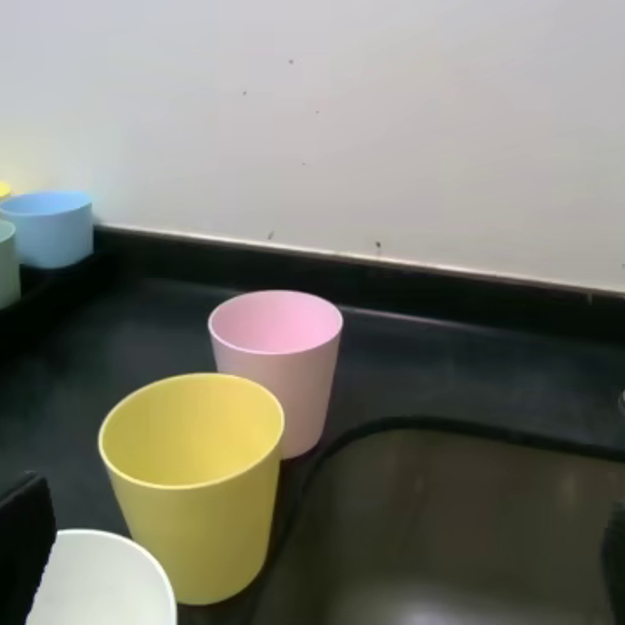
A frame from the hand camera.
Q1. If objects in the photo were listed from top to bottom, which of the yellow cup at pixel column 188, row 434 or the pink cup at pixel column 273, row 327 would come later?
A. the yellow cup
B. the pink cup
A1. A. the yellow cup

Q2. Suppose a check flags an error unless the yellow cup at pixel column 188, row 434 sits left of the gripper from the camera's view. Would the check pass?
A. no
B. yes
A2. B. yes

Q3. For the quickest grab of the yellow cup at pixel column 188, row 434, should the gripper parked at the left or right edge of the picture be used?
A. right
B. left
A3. B. left

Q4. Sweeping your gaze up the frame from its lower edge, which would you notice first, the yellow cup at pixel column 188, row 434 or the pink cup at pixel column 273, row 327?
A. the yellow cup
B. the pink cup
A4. A. the yellow cup

